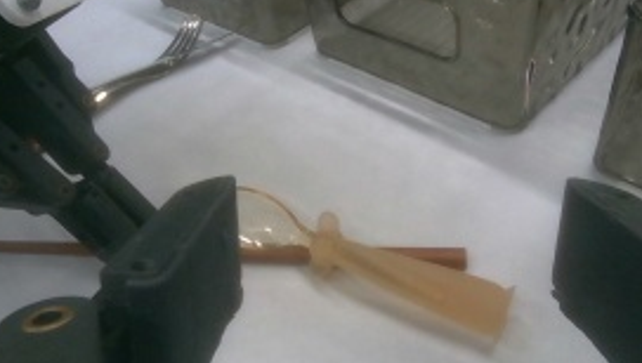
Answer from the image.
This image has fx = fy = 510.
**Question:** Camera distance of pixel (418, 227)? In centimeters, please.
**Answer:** That's 22.3 cm.

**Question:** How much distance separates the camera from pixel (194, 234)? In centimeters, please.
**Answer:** Approximately 7.8 cm.

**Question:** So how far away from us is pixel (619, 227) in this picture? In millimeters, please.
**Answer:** Looks like 81 mm.

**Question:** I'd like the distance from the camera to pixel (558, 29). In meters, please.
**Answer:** I'd say 0.227 m.

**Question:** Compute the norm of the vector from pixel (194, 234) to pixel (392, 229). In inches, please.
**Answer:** They're about 6.2 in apart.

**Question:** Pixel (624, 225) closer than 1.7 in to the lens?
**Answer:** No

